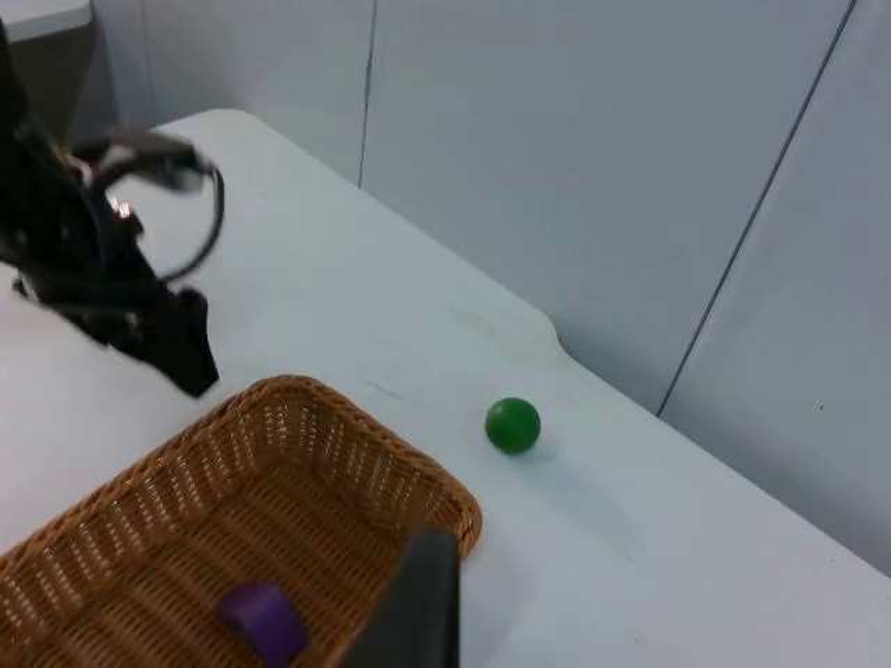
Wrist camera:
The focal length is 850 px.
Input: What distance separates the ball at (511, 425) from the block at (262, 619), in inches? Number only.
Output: 9.7
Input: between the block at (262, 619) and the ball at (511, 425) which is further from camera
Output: ball
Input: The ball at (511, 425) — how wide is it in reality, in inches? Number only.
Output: 1.7
